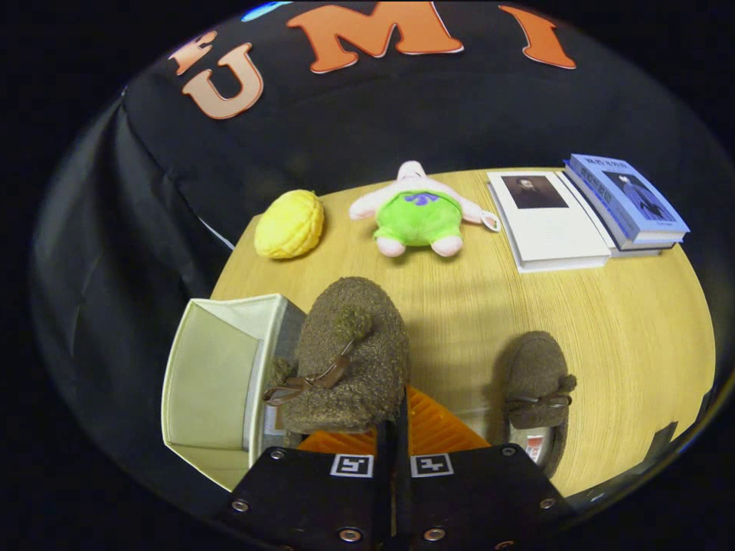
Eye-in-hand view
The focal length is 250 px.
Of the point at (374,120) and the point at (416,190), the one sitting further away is the point at (374,120).
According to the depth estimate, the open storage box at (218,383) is 30 centimetres from the camera.
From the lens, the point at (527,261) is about 32 centimetres away.
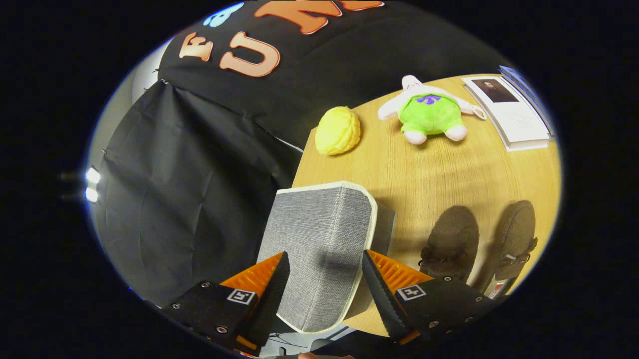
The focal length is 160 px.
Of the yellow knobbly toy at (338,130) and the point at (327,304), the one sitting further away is the yellow knobbly toy at (338,130).
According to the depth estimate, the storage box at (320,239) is 19 centimetres from the camera.
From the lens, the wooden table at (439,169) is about 27 centimetres away.
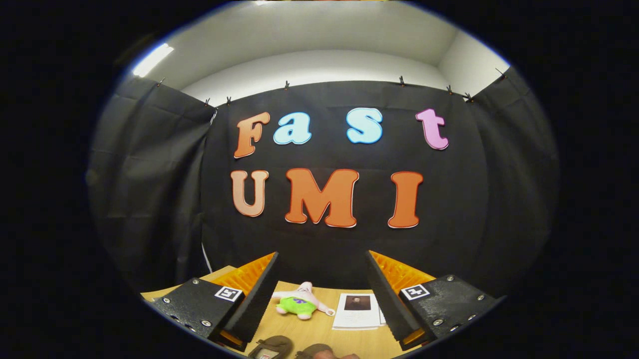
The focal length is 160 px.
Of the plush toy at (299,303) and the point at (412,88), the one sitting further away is the point at (412,88).
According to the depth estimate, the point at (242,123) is 104 centimetres from the camera.
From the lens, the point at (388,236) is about 74 centimetres away.
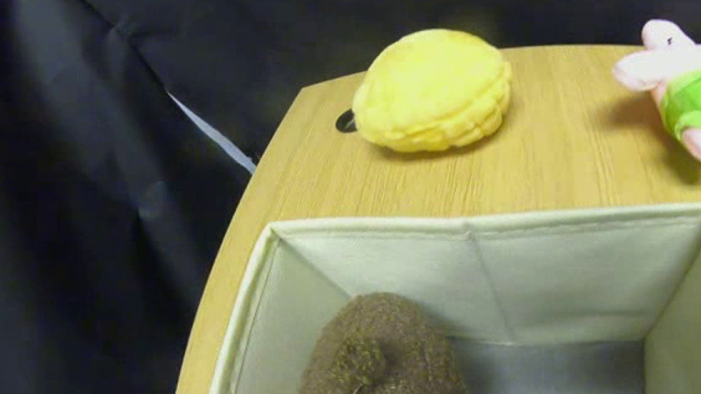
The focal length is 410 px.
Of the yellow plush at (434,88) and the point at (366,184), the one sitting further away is the point at (366,184).
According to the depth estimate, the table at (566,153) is 36 centimetres from the camera.
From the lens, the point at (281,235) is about 18 centimetres away.
